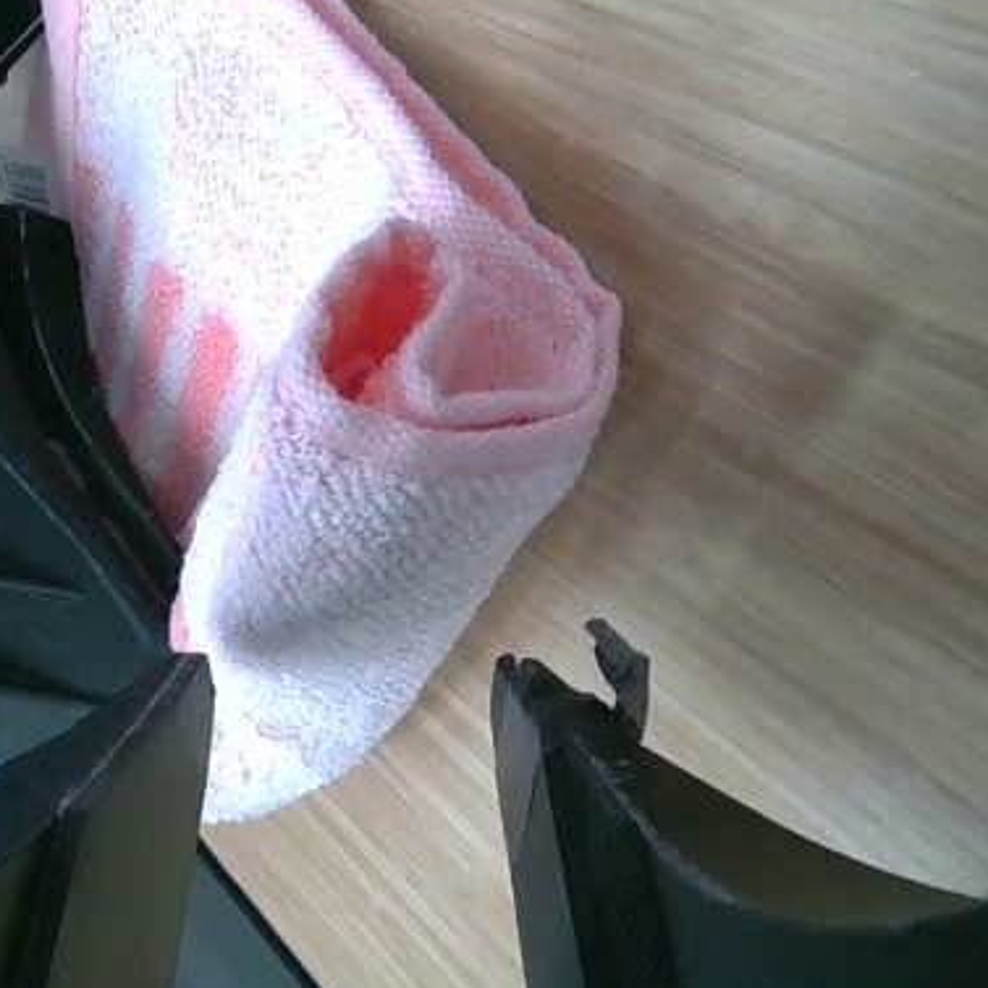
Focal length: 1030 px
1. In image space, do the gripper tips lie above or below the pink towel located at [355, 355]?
The gripper tips appear below the pink towel located at [355, 355] in the camera image.
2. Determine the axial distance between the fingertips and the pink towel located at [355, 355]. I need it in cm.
2.8 centimeters along the approach axis.
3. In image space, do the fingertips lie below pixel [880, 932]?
No.
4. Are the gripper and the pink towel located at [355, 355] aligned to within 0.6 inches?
No.
